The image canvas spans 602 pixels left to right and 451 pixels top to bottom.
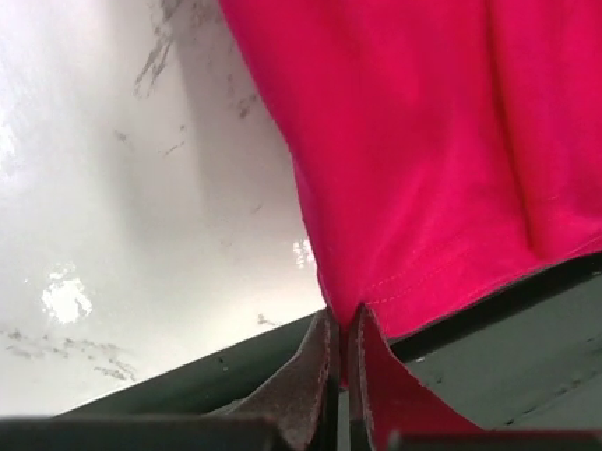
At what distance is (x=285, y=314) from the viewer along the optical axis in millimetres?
199

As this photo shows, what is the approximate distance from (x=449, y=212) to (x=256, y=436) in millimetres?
156

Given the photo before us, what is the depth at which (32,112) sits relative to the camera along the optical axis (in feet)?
0.497

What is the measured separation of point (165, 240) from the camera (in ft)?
0.574

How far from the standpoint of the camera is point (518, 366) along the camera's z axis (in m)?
0.249

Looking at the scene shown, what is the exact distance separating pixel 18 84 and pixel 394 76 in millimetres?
102

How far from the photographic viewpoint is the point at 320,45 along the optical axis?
0.507 ft

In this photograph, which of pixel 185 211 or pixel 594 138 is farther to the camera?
pixel 594 138

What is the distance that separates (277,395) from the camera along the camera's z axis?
8.8 centimetres

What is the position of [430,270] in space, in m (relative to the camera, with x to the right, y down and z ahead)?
(0.044, 0.015, 0.182)

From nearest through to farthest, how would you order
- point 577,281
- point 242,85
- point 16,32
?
point 16,32
point 242,85
point 577,281

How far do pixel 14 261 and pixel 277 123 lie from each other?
0.277 feet

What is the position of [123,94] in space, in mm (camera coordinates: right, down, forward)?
(-48, -36, 157)

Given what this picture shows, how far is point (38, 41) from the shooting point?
0.147 metres

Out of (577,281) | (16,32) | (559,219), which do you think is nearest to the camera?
(16,32)

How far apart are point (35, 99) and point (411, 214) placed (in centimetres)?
11.0

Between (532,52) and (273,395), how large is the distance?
5.83 inches

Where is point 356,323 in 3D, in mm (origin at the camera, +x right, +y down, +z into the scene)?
(13, 24, 130)

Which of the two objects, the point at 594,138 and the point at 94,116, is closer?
the point at 94,116

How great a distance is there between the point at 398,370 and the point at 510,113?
119 millimetres

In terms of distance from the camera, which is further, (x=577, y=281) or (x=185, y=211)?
(x=577, y=281)

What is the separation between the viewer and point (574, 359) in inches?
10.32

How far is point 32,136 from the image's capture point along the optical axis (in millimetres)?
153
